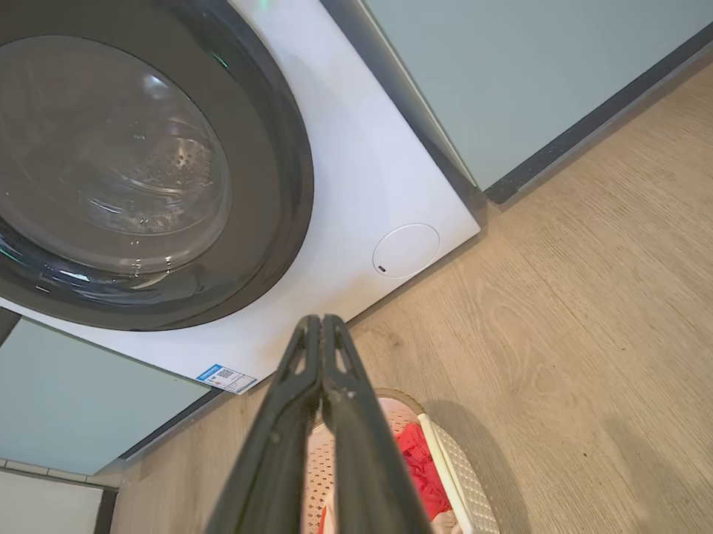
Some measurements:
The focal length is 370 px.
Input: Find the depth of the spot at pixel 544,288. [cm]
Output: about 51.7cm
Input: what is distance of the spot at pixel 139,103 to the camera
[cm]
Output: about 37.0cm
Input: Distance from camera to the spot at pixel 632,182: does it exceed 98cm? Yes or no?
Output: no
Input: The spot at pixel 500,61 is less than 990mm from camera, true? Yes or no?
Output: yes
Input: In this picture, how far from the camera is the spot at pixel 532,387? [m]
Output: about 0.464m
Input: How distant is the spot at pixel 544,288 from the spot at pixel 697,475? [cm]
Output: about 24.2cm
